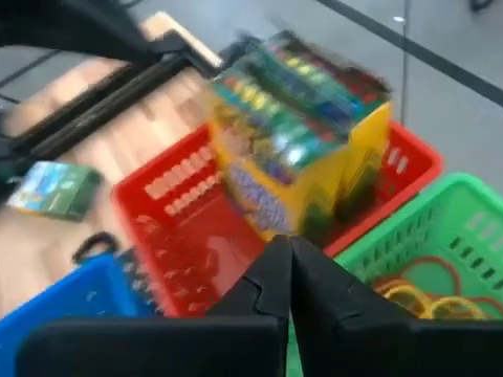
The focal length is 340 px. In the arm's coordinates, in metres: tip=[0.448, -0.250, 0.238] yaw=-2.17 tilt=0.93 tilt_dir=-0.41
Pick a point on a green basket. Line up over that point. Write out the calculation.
Green basket: pixel (500, 257)
Spot straight below the gripper: (336, 343)
Gap right in the image ≈ 0.089 m
Gap up in the image ≈ 0.016 m
Image right, in the arm's axes = (cos(yaw), sin(yaw)) = (cos(-2.17), sin(-2.17)) = (-0.564, -0.826)
Image up, in the arm's axes = (-sin(yaw), cos(yaw)) = (0.826, -0.564)
Move = gap right × image right + gap up × image up = 0.089 × (-0.564, -0.826) + 0.016 × (0.826, -0.564) = (-0.037, -0.083) m
Goal = tip + move = (0.448, -0.250) + (-0.037, -0.083) = (0.411, -0.333) m
Distance to move = √((-0.037)² + (-0.083)²) = 0.091 m
Lined up to begin with (within 0.02 m)? 0.091 ≥ 0.02, so no
